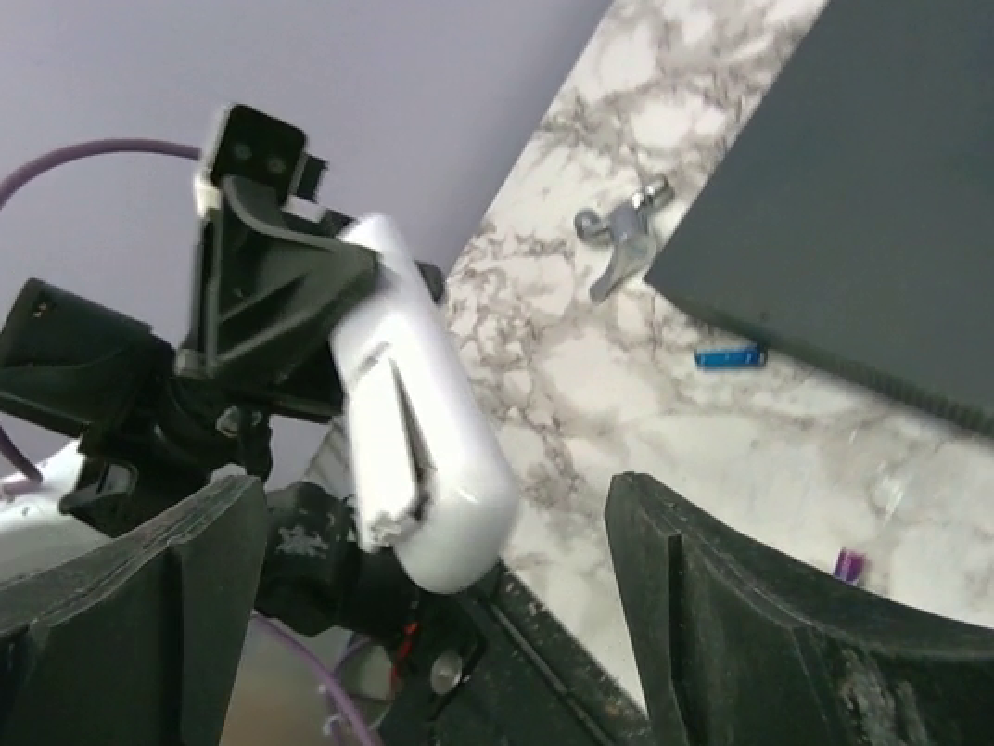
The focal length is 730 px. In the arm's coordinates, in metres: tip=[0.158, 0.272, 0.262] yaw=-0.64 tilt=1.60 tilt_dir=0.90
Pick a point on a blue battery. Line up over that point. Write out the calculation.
Blue battery: pixel (733, 357)
Going straight down, the gripper lands at: (943, 743)
Error right in the picture ~ -0.018 m
Error up in the picture ~ 0.212 m
Picture right, in the arm's axes = (cos(yaw), sin(yaw)) = (cos(-0.64), sin(-0.64)) = (0.802, -0.597)
Picture up, in the arm's axes = (-sin(yaw), cos(yaw)) = (0.597, 0.802)
Move = error right * picture right + error up * picture up = -0.018 * (0.802, -0.597) + 0.212 * (0.597, 0.802) = (0.112, 0.181) m
Target = tip + move = (0.158, 0.272) + (0.112, 0.181) = (0.270, 0.453) m
Length of the move = sqrt(0.112**2 + 0.181**2) = 0.213 m
Already lined up (within 0.02 m)? 0.213 >= 0.02, so no
